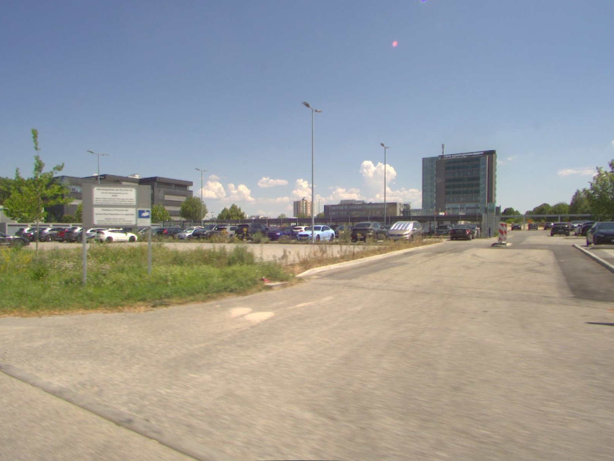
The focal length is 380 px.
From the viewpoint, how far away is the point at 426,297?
7736mm

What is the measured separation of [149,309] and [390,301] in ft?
15.5

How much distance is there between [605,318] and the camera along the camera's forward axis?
596 centimetres

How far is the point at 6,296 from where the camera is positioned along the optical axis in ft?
26.4

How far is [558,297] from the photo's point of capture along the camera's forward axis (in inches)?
301

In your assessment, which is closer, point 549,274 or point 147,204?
point 147,204

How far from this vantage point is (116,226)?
8.98m

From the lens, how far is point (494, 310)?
21.6ft

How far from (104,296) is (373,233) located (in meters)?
20.5

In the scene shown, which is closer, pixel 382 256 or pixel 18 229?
pixel 382 256

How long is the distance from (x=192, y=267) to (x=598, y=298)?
9.01 m

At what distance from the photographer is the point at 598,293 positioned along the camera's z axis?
7.89m

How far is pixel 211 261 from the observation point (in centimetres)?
1058

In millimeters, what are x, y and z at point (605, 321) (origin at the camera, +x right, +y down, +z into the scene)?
(4524, 1322, 5805)

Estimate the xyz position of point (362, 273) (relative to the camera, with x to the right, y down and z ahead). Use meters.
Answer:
(1.68, 1.25, 11.47)

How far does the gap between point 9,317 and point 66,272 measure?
11.5 ft

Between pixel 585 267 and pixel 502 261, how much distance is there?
2719 mm

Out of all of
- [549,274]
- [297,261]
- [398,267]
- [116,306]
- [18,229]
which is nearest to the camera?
[116,306]

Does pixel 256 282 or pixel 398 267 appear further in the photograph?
pixel 398 267

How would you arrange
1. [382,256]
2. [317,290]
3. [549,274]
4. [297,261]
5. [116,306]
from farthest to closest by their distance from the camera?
1. [382,256]
2. [297,261]
3. [549,274]
4. [317,290]
5. [116,306]

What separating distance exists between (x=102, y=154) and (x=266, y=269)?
144 ft

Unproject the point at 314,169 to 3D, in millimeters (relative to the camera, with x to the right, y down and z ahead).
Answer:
(523, -4549, 29249)

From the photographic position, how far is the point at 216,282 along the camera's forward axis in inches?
341
